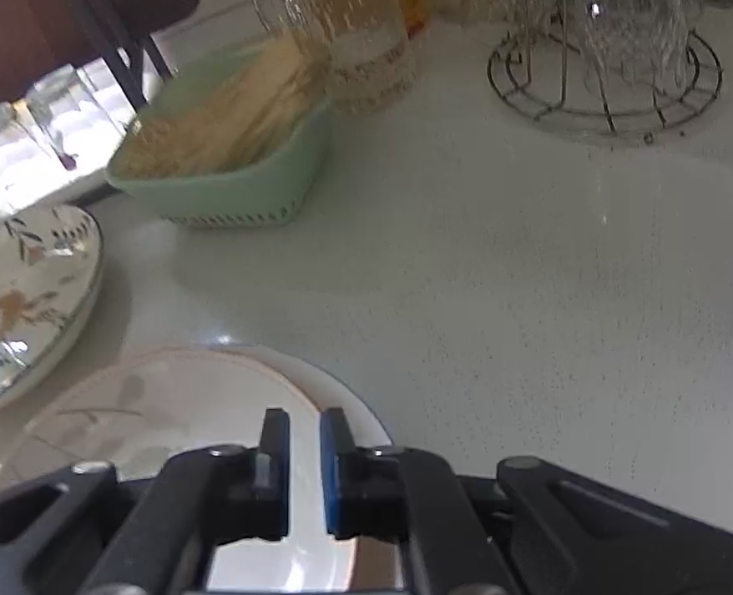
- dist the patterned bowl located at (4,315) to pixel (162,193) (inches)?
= 6.6
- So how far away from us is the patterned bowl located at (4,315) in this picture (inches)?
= 15.4
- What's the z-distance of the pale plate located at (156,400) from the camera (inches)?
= 11.1
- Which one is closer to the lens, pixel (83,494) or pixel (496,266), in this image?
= pixel (83,494)
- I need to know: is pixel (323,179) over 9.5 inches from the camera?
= yes
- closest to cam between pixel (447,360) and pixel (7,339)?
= pixel (447,360)
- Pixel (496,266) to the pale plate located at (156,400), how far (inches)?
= 7.2
